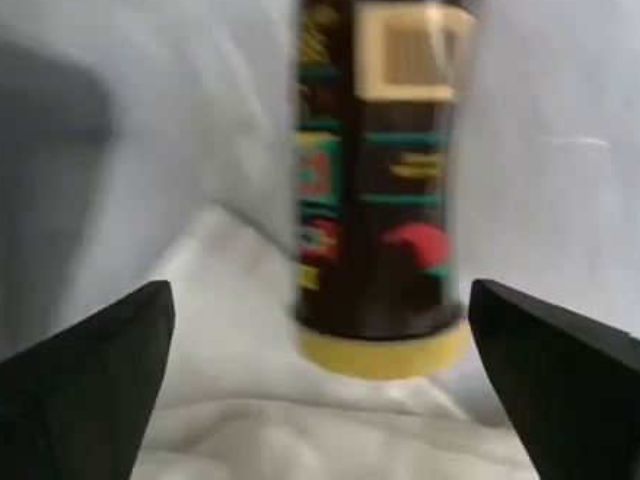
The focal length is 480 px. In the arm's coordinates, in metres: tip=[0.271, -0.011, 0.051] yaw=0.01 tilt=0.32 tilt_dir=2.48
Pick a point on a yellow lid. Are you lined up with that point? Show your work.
Yellow lid: at (371, 361)
Spot straight below the gripper: (353, 244)
Offset right in the picture ≈ 0.010 m
Offset up in the picture ≈ -0.018 m
Picture right, in the arm's axes = (cos(yaw), sin(yaw)) = (cos(0.01), sin(0.01)) = (1.000, 0.010)
Picture up, in the arm's axes = (-sin(yaw), cos(yaw)) = (-0.010, 1.000)
Move = offset right · picture right + offset up · picture up = 0.010 · (1.000, 0.010) + (-0.018) · (-0.010, 1.000) = (0.010, -0.018) m
Target = tip + move = (0.271, -0.011) + (0.010, -0.018) = (0.281, -0.029) m
Distance to move = √(0.010² + (-0.018)²) = 0.021 m
Lined up (within 0.02 m)? 0.021 ≥ 0.02, so no
